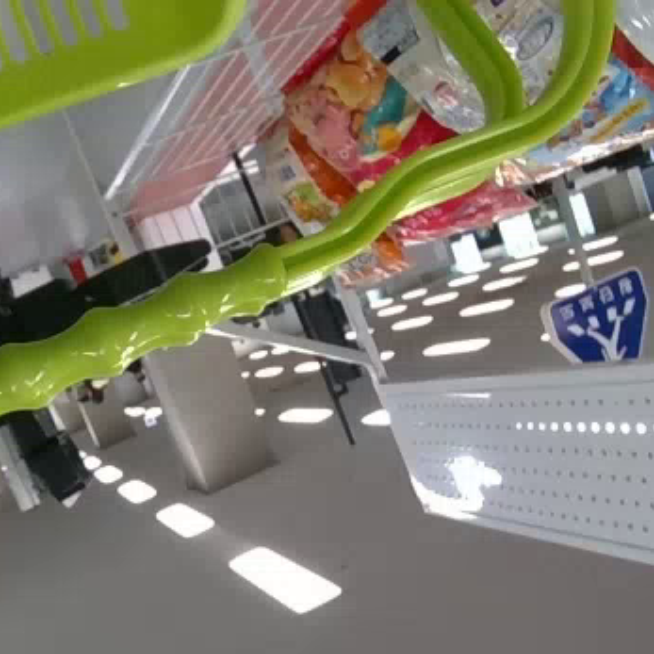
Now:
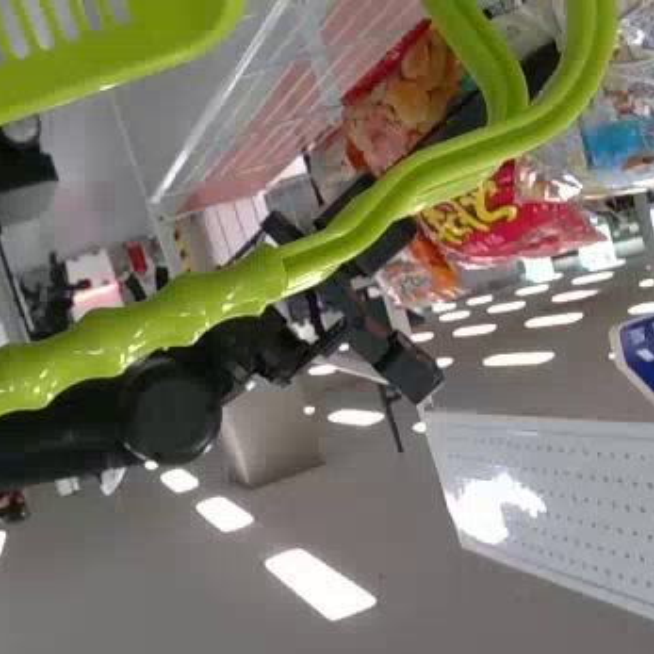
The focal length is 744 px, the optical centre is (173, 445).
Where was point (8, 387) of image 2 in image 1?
moved
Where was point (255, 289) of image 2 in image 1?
moved
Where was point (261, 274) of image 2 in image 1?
moved
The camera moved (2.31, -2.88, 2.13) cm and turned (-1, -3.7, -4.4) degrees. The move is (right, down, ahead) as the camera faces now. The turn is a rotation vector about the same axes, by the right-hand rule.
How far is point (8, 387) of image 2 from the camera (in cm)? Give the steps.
Match in image 1: it moved, so can't triangulate
Depth by eye ≈ 16.2 cm
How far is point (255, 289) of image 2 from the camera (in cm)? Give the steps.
Match in image 1: it moved, so can't triangulate
Depth by eye ≈ 16.9 cm
